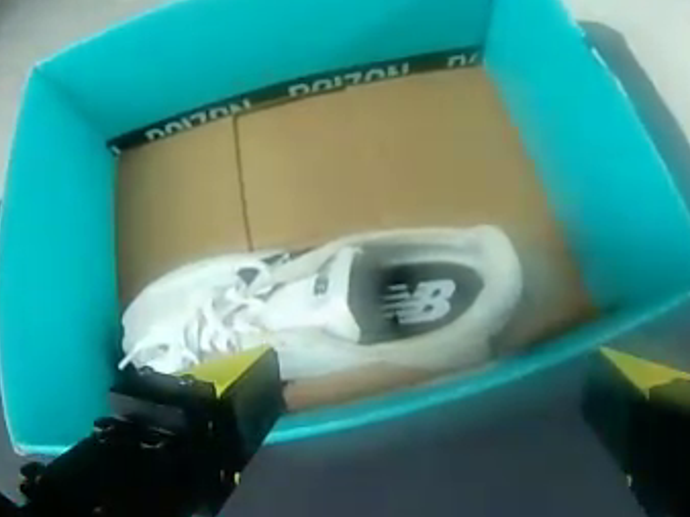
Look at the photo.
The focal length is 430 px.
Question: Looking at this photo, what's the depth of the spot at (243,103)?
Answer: Seen from the camera, the spot at (243,103) lies at a depth of 38.4 centimetres.

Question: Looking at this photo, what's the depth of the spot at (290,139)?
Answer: Seen from the camera, the spot at (290,139) lies at a depth of 38.4 centimetres.

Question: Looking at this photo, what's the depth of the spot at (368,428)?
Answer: Seen from the camera, the spot at (368,428) lies at a depth of 31.0 centimetres.

